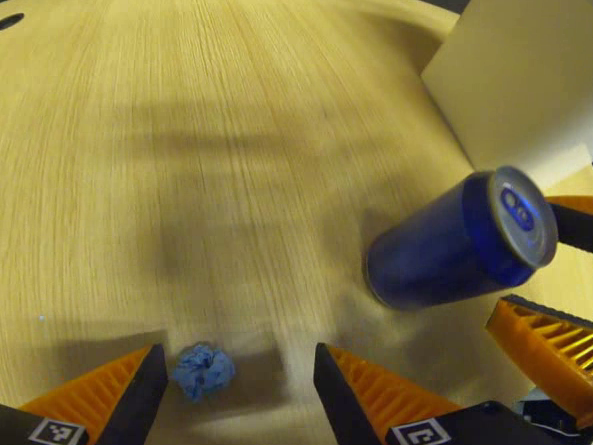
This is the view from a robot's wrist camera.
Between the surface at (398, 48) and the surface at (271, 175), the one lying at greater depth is the surface at (398, 48).
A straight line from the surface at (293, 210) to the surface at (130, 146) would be 0.114 m long.
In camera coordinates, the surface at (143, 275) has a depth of 0.154 m.
